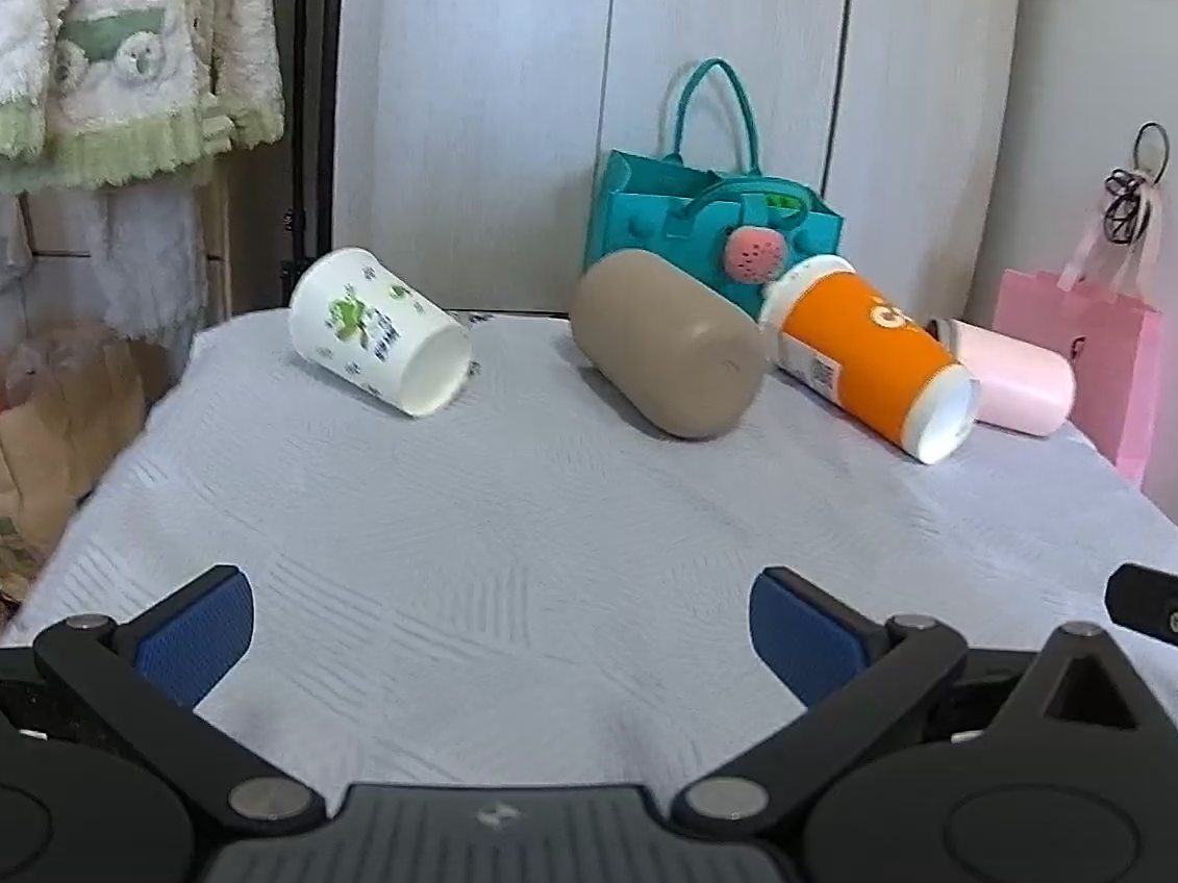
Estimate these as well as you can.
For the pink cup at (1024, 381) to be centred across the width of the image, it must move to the left.
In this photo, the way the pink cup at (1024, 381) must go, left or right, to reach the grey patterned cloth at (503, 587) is left.
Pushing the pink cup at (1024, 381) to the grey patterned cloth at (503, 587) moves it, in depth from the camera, closer
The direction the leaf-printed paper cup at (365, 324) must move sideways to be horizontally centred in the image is right.
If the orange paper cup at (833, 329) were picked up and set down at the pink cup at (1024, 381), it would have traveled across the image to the right.
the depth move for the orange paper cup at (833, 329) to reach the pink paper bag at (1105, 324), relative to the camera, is farther
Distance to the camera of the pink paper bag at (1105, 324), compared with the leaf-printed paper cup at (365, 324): farther.
